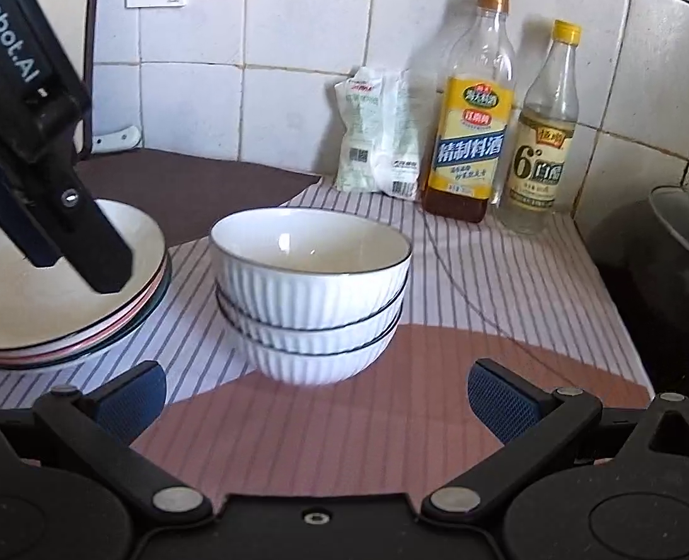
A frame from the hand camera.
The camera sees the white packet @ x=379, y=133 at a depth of 51.3 cm.
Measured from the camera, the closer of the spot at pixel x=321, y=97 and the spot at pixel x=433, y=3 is the spot at pixel x=433, y=3.
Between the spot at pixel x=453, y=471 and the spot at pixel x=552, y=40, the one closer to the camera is the spot at pixel x=453, y=471.
